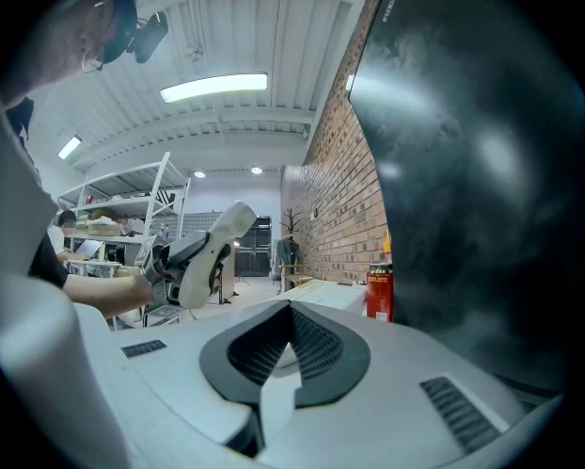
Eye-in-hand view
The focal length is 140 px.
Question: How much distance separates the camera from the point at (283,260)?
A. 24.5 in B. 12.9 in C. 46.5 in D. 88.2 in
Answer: D

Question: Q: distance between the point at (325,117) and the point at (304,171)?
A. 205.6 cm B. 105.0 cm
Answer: B

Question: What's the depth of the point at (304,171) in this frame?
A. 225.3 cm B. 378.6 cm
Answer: A

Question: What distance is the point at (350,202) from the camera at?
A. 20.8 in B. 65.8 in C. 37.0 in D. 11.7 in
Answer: C

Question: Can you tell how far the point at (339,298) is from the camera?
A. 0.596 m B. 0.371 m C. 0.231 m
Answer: C

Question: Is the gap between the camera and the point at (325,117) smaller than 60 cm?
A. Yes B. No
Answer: B

